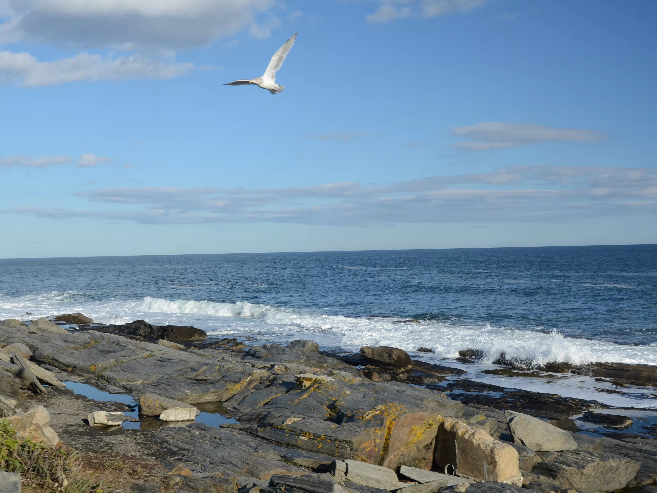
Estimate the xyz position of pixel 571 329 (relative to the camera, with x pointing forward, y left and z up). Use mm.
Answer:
(30605, -13859, -4741)

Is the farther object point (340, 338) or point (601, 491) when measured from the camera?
point (340, 338)

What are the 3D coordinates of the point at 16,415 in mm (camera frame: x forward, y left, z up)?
(8430, 4867, -2642)

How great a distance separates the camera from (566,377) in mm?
20114

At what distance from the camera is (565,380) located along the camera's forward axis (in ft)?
64.0

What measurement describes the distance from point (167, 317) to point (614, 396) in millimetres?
28459

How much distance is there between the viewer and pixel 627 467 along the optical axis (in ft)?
34.2

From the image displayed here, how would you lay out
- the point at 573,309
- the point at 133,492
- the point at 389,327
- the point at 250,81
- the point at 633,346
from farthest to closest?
the point at 573,309 → the point at 389,327 → the point at 633,346 → the point at 250,81 → the point at 133,492

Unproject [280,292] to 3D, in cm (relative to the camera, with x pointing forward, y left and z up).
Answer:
(5604, 498, -485)

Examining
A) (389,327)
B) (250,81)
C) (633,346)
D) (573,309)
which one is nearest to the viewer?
(250,81)

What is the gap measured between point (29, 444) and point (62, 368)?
430 inches

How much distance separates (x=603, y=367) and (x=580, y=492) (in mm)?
12725

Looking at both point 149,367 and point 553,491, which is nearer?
point 553,491

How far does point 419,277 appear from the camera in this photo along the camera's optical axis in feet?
230

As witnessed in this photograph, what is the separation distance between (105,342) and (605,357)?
19.6 m

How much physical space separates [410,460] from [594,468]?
3.50 m

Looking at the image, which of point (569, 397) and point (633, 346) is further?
point (633, 346)

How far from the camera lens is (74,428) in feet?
33.9

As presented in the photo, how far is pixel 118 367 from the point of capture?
1604 cm

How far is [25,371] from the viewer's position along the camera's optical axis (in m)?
13.1

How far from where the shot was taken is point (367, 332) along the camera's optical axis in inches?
1157

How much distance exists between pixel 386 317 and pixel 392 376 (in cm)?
1607

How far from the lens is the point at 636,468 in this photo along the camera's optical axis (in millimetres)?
10528
